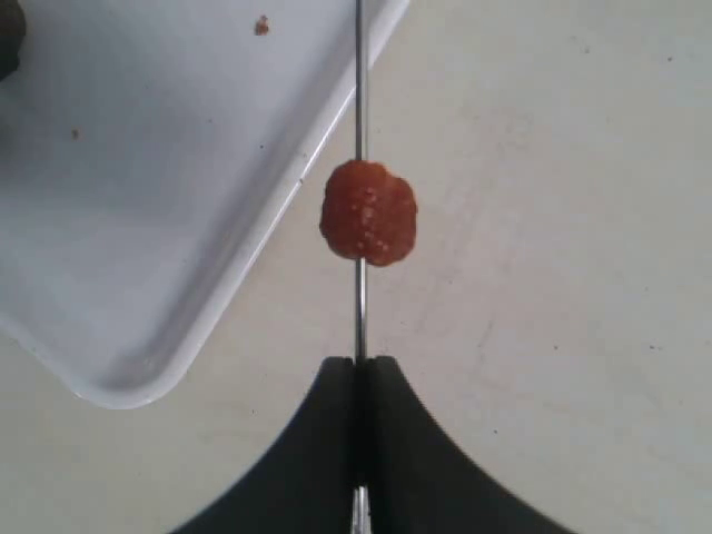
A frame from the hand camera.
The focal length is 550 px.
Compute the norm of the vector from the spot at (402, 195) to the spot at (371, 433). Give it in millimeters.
45 mm

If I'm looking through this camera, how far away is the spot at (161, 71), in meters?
0.203 m

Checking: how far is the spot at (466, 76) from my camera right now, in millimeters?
177 mm

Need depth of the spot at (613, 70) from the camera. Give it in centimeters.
16.6 cm

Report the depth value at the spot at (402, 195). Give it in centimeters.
10.8 cm

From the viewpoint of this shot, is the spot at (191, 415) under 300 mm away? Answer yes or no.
Yes

